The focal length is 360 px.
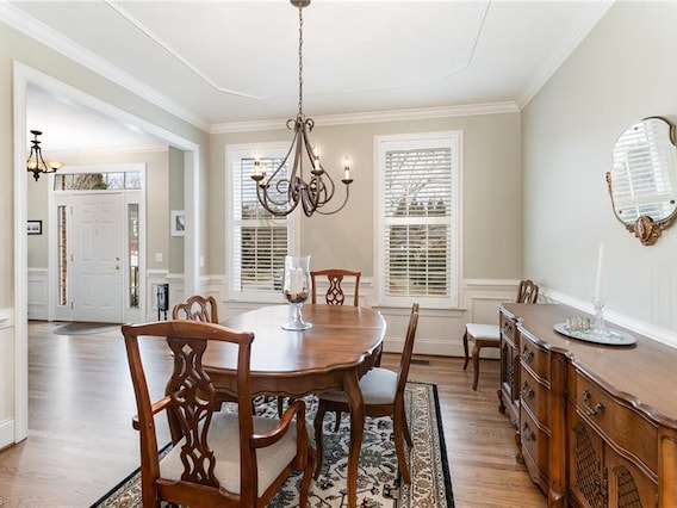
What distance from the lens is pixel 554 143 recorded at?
118 inches

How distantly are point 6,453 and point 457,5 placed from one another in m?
3.98

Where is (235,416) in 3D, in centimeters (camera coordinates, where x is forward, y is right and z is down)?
(164, -47, 74)

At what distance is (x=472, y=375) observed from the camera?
3606 millimetres

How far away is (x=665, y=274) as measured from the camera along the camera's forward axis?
168 cm

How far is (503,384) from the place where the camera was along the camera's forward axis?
2.69m

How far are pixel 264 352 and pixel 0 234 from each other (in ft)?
6.46

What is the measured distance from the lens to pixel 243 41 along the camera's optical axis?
271cm

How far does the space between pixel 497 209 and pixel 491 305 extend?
1065 mm

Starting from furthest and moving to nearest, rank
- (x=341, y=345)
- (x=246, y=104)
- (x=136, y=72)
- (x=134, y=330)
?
(x=246, y=104) → (x=136, y=72) → (x=341, y=345) → (x=134, y=330)

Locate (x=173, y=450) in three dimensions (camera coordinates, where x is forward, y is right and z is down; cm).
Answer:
(144, -66, 78)

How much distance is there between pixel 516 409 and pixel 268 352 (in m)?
1.61

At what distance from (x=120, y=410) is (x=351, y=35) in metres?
3.35

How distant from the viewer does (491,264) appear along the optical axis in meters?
4.04

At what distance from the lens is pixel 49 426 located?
256 cm

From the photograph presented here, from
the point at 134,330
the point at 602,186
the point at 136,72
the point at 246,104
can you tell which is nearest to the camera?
the point at 134,330

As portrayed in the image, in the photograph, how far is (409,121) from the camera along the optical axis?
4.17m

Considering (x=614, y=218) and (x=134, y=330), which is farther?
(x=614, y=218)

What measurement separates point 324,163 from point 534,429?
3.41 m

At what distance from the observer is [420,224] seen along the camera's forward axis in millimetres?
4197

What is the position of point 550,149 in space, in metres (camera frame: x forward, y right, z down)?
(3.11, 1.79, -0.88)

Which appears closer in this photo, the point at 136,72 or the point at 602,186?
the point at 602,186

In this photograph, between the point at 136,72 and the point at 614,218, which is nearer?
the point at 614,218
